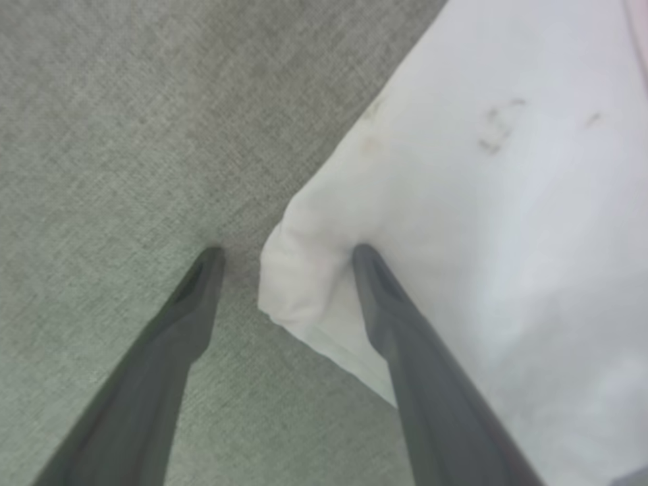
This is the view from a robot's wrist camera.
* **estimated depth of the spot at pixel (139, 51):** 7.5 cm
* **the spot at pixel (361, 431) depth from viewpoint:** 10.9 cm
* **3D dist the spot at pixel (507, 238) to the spot at pixel (44, 136):** 12.7 cm
* **the spot at pixel (44, 136) range from camera:** 8.1 cm
* **range to the spot at pixel (423, 164):** 8.3 cm
* **the spot at pixel (20, 322) distance from the spot at pixel (364, 224):** 11.3 cm
* **3D dist the spot at pixel (361, 431) to the spot at pixel (423, 164):** 8.6 cm
